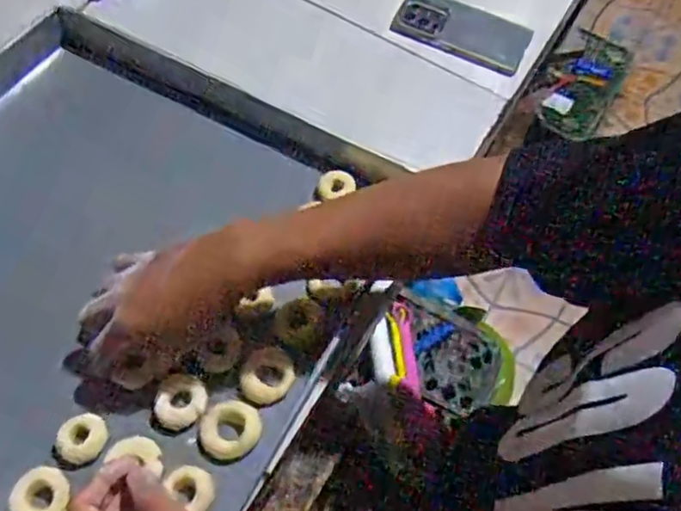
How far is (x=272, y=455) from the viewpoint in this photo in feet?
1.684

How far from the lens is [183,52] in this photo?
2.785 feet

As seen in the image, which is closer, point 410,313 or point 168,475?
point 168,475

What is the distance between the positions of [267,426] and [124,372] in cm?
13.3

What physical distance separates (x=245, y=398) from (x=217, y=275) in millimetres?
109

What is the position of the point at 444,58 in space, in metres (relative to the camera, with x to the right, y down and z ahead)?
(0.126, -0.238, 0.730)

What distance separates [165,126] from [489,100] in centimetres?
38.7

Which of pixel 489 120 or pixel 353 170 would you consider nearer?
pixel 353 170

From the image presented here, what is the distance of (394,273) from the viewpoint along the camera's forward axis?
21.02 inches

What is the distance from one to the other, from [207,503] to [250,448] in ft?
0.174

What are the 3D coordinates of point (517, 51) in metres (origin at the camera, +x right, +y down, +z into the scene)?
(0.217, -0.251, 0.745)

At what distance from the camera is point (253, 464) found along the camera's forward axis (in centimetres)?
50.7

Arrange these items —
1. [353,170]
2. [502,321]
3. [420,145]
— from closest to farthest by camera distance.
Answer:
[353,170] → [420,145] → [502,321]

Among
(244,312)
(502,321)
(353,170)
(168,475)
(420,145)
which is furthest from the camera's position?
(502,321)

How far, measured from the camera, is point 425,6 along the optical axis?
74.9cm

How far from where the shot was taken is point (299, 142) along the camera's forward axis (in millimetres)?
634

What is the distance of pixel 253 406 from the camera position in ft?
1.708

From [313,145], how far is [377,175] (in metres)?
0.074

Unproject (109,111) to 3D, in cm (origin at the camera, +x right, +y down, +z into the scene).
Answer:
(-25.6, -16.0, 67.5)

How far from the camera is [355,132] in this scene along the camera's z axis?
892 mm

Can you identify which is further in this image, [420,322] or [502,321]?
[502,321]

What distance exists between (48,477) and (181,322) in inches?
6.14

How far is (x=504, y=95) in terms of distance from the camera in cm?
73.0
